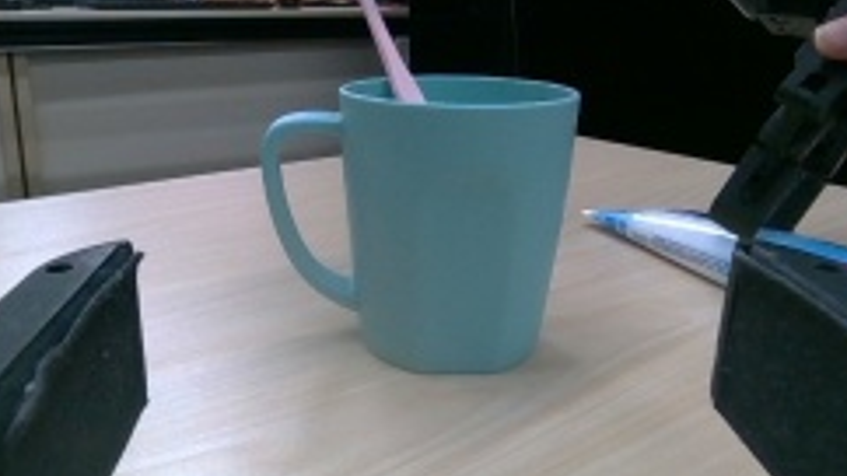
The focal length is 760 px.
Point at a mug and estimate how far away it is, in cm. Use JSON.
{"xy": [435, 236], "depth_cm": 25.9}
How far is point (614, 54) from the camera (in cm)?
152.1
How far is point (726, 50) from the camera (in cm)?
131.2
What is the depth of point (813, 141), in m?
0.33
